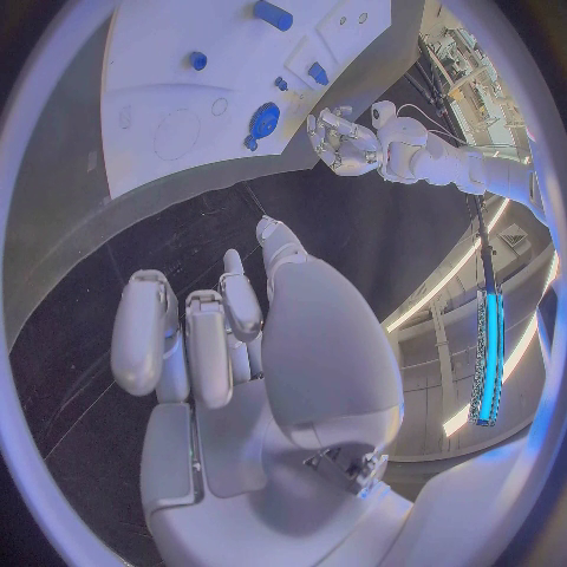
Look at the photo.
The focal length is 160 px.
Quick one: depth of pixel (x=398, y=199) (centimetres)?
78.7
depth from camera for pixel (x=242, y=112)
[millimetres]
187
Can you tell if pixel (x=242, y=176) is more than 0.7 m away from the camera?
no
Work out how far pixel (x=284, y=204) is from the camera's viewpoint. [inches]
38.2
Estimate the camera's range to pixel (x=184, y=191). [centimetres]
24.1
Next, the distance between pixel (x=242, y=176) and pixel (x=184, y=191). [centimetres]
16.0
